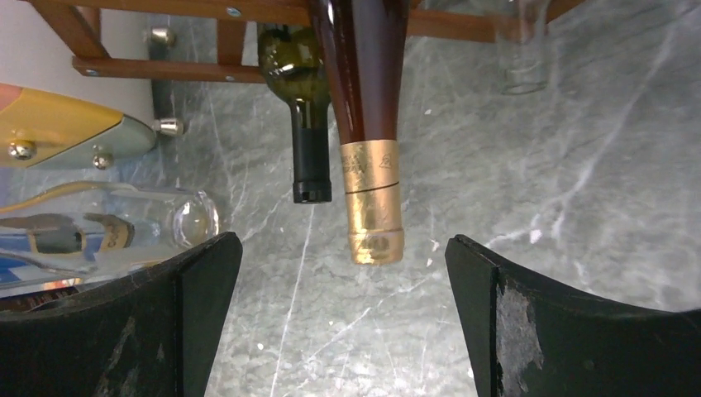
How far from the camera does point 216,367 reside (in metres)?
0.418

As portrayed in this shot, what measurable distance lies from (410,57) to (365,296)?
0.222m

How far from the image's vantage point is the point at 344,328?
0.343 meters

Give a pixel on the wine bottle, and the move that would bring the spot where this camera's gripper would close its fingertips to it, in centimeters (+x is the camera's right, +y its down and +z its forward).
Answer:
[364, 116], offset (0.9, -5.8, 2.7)

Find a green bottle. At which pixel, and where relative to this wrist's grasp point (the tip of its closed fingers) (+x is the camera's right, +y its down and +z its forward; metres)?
(302, 83), offset (-0.034, -0.102, 0.112)

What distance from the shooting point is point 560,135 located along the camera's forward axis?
266 millimetres

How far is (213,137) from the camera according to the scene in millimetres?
434

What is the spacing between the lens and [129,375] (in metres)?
0.078

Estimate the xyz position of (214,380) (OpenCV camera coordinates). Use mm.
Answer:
(-168, 217, 419)

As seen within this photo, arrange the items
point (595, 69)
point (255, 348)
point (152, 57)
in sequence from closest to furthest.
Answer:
1. point (595, 69)
2. point (255, 348)
3. point (152, 57)

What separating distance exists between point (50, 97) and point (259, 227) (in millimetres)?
217

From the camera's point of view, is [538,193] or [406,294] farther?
[406,294]

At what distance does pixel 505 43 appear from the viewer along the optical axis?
0.233m

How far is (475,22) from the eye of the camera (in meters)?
0.244

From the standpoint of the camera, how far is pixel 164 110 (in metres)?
0.475

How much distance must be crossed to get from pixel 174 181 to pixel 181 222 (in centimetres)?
5.9

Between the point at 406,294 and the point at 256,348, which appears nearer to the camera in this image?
the point at 406,294

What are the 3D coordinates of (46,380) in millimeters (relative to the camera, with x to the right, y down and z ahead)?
(-52, 30, 59)

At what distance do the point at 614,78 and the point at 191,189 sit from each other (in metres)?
0.444
